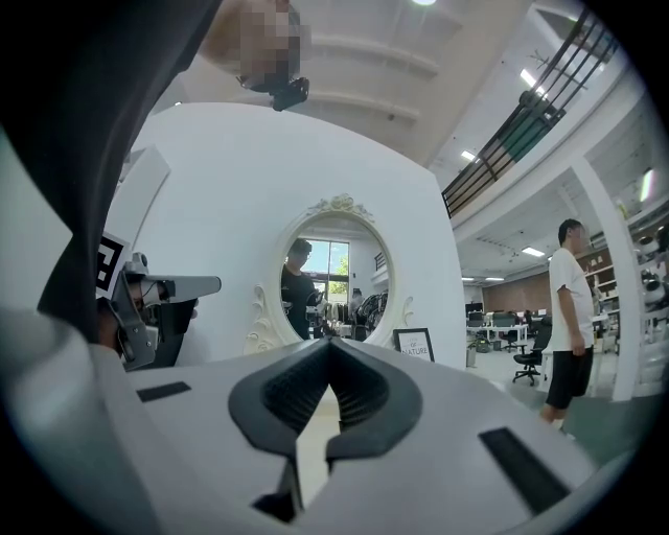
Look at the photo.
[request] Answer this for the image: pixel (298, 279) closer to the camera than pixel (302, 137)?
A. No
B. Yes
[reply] B.
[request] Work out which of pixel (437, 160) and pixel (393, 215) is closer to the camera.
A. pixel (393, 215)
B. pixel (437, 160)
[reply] A.
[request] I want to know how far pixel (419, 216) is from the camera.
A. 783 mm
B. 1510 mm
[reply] A.
